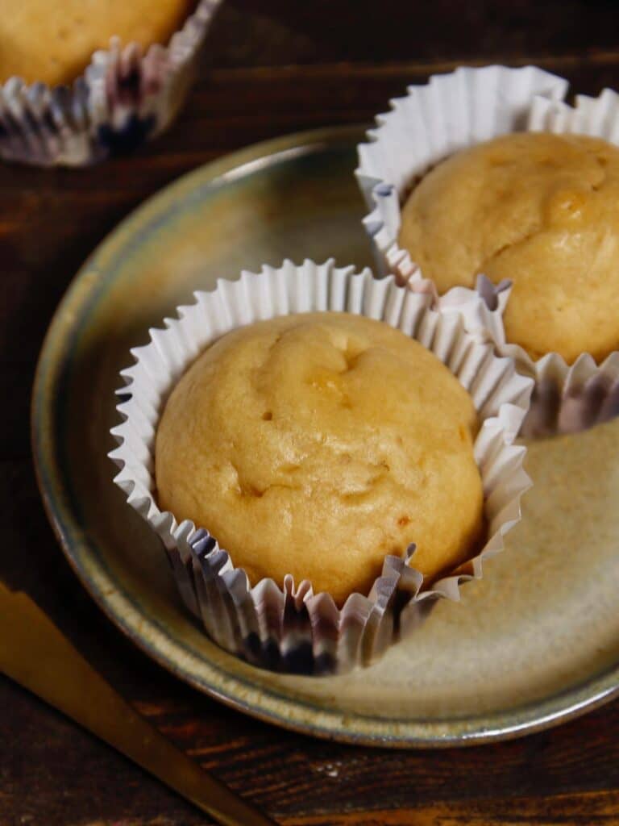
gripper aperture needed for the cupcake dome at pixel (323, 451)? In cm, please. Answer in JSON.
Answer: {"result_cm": 5.4}
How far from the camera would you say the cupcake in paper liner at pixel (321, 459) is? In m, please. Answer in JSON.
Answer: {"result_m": 0.245}
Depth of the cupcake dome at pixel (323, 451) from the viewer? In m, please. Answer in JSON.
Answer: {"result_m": 0.245}
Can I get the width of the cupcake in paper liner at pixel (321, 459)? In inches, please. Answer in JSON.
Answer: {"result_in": 2.7}
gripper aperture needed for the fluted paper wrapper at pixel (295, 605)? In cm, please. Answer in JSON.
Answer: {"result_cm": 7.0}
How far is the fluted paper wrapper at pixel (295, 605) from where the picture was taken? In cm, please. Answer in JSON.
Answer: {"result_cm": 23.9}
